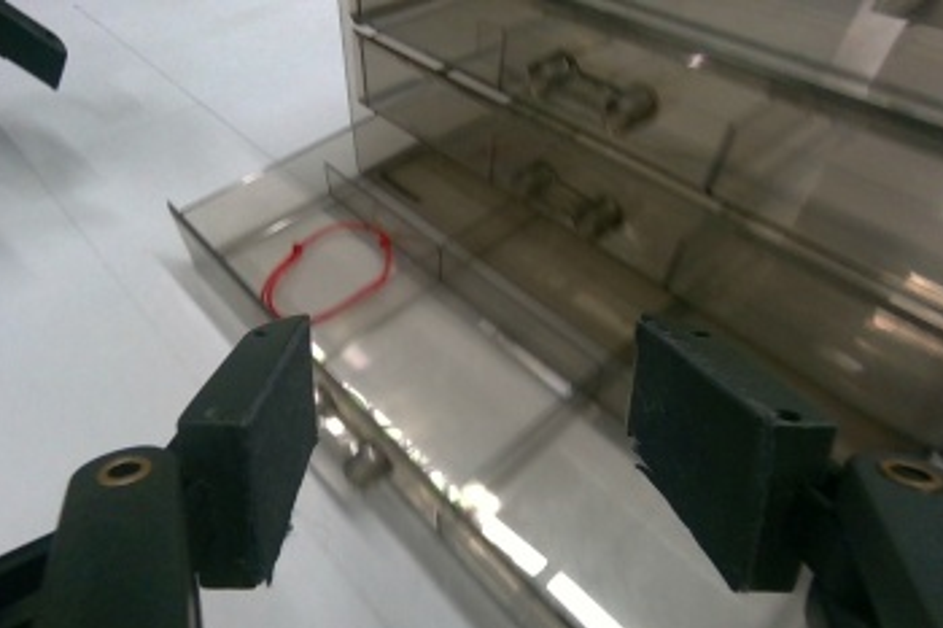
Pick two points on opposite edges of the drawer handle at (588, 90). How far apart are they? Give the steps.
True span ≈ 3.5 cm
Opposite edges: (529, 66), (651, 117)
Span in pixels = √((651 − 529)² + (117 − 66)²) = 132 px
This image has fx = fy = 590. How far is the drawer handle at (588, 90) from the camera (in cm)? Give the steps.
Depth = focal length × true span / span in pixels = 590 × 3.5 / 132 = 15.6 cm
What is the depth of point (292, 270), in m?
0.233
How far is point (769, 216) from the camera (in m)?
0.135
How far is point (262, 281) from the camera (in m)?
0.229
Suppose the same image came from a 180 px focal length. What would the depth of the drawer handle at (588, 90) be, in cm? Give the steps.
Depth = focal length × true span / span in pixels = 180 × 3.5 / 132 = 4.8 cm
